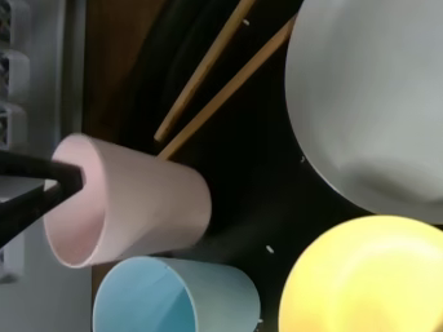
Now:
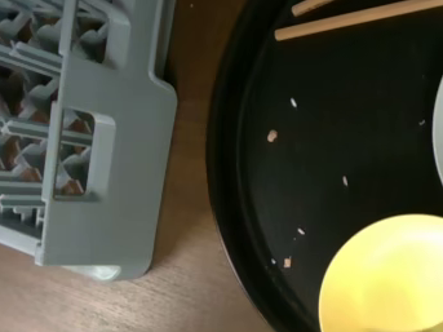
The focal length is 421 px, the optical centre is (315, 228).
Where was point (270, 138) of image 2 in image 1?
hidden
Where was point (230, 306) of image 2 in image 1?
out of view
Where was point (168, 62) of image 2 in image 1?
hidden
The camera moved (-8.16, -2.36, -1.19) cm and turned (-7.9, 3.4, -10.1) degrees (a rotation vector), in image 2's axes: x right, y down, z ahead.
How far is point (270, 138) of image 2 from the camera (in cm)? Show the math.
In image 1: hidden, so can't triangulate
Depth by eye ≈ 32.4 cm
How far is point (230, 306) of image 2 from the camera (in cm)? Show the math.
In image 1: out of view, so can't triangulate
Depth by eye ≈ 34.8 cm
